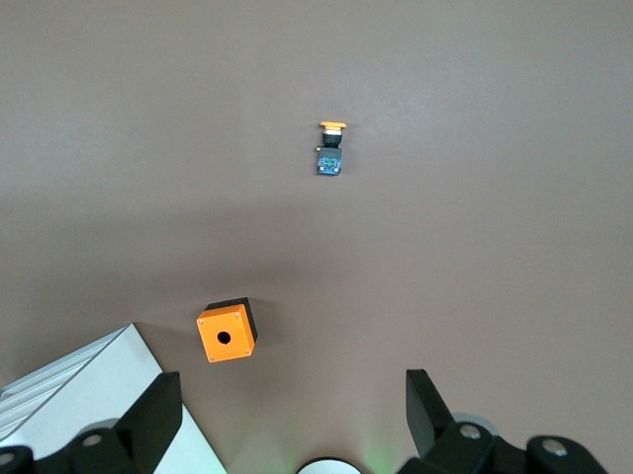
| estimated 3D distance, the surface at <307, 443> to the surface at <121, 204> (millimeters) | 547 |
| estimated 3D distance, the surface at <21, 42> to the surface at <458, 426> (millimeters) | 761 |
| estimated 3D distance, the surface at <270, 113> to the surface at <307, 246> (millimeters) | 219 |
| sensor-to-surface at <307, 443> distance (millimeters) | 721 |
